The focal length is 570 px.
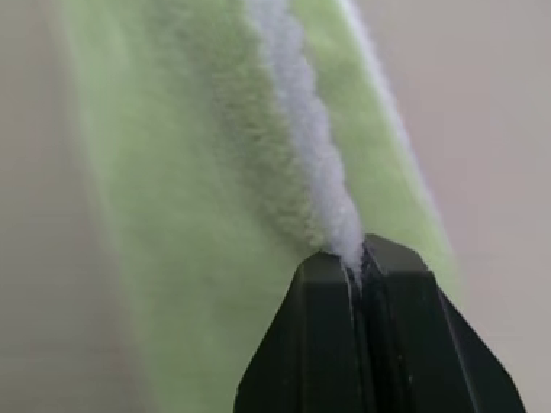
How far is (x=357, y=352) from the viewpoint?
66 mm

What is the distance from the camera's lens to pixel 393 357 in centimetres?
6.4

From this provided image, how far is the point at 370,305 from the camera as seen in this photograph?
0.247 feet

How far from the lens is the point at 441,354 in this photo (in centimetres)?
6.4

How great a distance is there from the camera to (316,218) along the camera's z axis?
0.090 meters

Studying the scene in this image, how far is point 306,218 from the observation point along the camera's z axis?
0.088 metres

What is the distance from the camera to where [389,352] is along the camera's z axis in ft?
0.216

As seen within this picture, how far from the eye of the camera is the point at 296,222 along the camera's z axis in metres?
0.090

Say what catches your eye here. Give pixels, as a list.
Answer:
- edging (282, 83)
